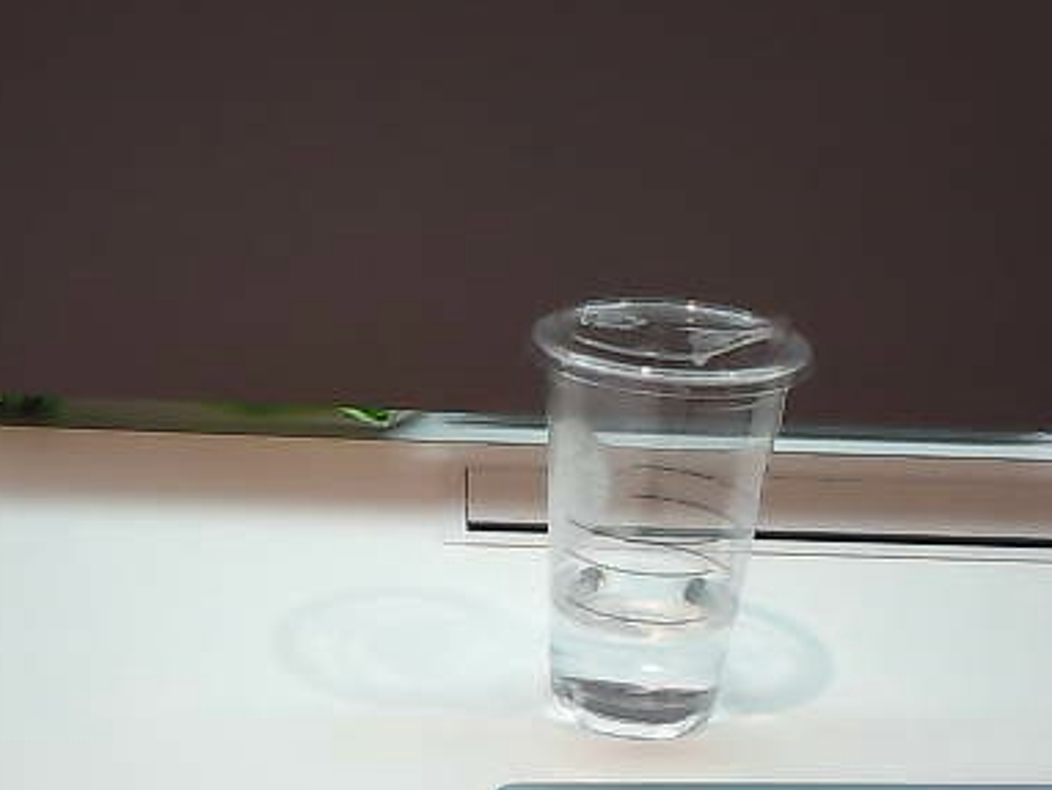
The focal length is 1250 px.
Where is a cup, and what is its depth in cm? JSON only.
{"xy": [670, 386], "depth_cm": 39.2}
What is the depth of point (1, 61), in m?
0.644
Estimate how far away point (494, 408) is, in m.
0.735
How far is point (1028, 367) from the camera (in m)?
0.725
